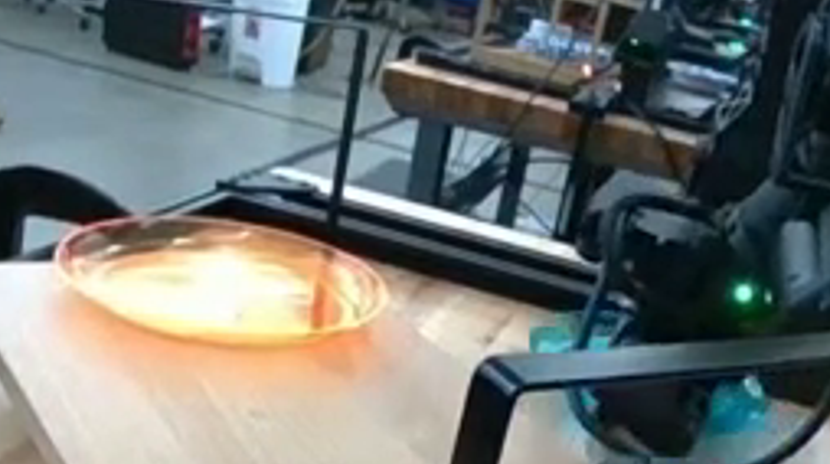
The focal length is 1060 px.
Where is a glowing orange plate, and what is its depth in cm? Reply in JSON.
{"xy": [233, 282], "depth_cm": 56.8}
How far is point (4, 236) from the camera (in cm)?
63.0
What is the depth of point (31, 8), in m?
5.34
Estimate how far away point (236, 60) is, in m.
4.99
